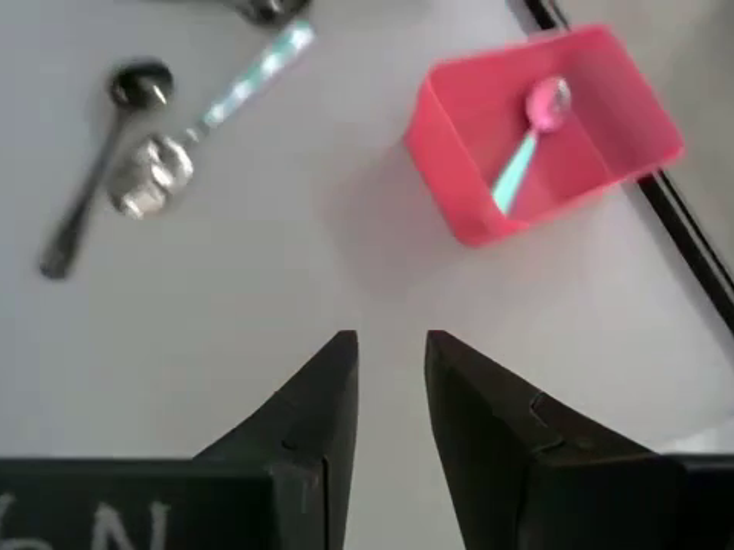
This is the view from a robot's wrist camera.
what is distance of the point at (214, 356) to the camera
[centimetres] -> approximately 30.5 centimeters
Which is the more faraway one, the point at (347, 112) or the point at (207, 402)? -> the point at (347, 112)
How far is the point at (439, 355) from me, looking through this camera in centimetres? -> approximately 9.5 centimeters
What is the distance between the camera and the point at (95, 315) in centimetres? -> approximately 29.2 centimeters
